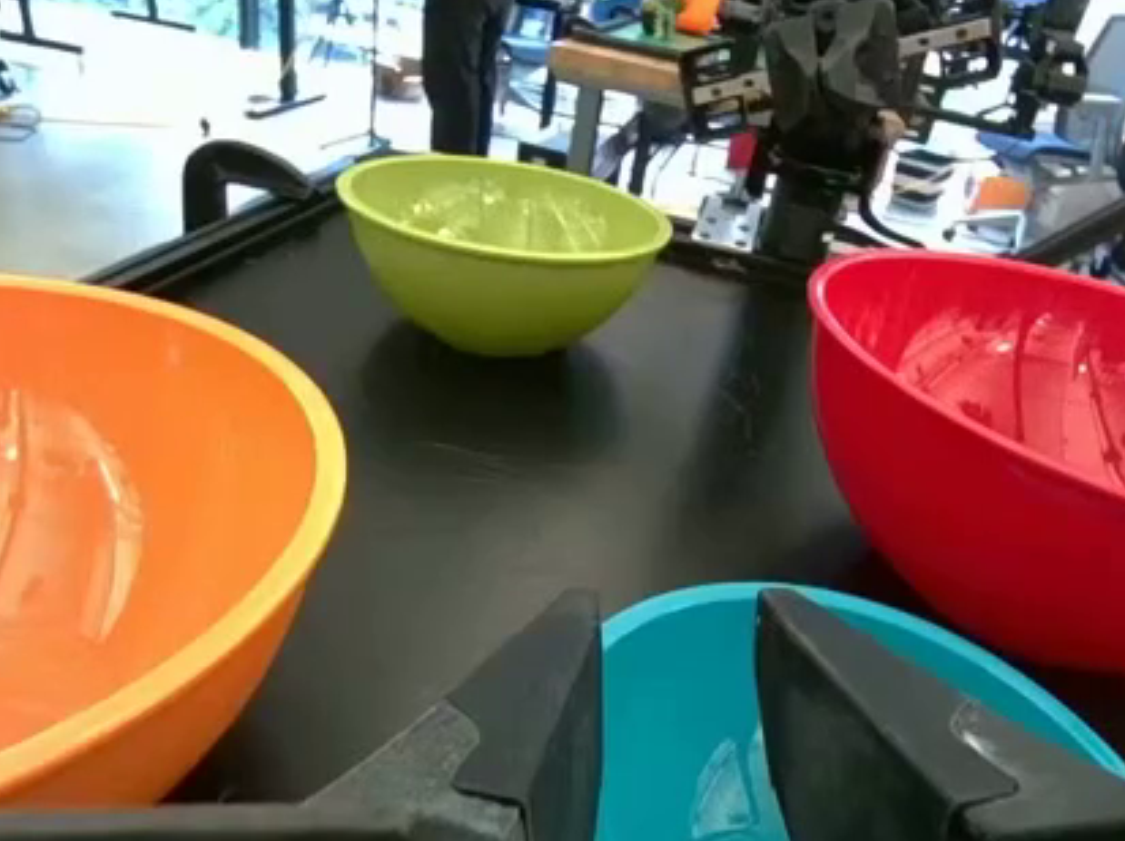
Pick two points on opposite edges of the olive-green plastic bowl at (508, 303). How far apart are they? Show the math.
Real size ≈ 15.4 cm
Opposite edges: (355, 238), (641, 279)
Size in the image = √((641 − 355)² + (279 − 238)²) = 289 px
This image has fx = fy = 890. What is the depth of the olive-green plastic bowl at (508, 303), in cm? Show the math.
Depth = focal length × real size / size in the image = 890 × 15.4 / 289 = 47.4 cm
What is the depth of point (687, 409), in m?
0.489
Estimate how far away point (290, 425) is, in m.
0.237
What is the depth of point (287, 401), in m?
0.240
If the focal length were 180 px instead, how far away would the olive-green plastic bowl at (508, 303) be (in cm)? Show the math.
Depth = focal length × real size / size in the image = 180 × 15.4 / 289 = 9.6 cm
